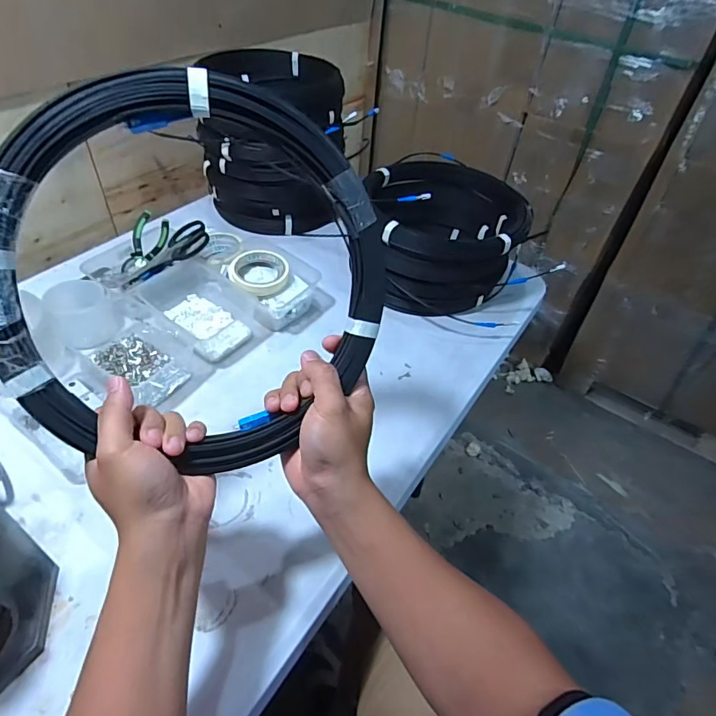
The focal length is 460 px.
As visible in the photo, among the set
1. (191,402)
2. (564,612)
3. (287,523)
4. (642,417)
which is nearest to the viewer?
(287,523)

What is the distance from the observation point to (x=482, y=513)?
1.332 metres

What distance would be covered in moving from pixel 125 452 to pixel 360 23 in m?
1.525

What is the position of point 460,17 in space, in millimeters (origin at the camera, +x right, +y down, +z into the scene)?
(269, -908, 1242)

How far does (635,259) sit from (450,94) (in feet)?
2.306

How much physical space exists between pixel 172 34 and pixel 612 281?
4.210 feet

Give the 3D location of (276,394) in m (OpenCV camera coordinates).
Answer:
(-0.070, 0.031, 0.386)

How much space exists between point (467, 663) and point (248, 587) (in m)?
0.233

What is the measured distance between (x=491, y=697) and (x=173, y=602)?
244 mm

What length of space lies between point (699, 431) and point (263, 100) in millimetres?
1660

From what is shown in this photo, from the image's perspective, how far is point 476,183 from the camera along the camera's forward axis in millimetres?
904

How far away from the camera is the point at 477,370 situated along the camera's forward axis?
724mm

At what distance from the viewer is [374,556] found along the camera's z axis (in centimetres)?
36.2

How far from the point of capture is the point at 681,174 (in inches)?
45.34

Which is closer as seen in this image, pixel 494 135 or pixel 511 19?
pixel 511 19

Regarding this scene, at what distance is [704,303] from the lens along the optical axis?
1250 millimetres

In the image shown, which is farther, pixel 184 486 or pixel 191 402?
pixel 191 402

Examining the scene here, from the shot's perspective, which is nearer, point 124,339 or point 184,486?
point 184,486

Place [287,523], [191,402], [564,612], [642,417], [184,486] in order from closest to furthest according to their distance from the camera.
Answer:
[184,486]
[287,523]
[191,402]
[564,612]
[642,417]

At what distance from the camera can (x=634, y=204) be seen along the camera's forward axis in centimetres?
123.6

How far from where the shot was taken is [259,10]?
3.334 feet

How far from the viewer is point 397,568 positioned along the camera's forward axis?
0.361m

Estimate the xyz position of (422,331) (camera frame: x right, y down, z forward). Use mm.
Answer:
(106, -44, 779)
